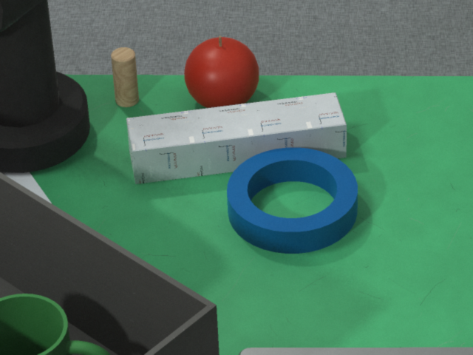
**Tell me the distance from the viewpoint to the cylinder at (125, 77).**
about 5.3 ft

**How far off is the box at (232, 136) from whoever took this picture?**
about 5.0 ft

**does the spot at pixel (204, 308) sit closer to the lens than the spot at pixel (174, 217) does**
yep

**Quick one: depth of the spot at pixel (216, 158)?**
about 5.1 ft

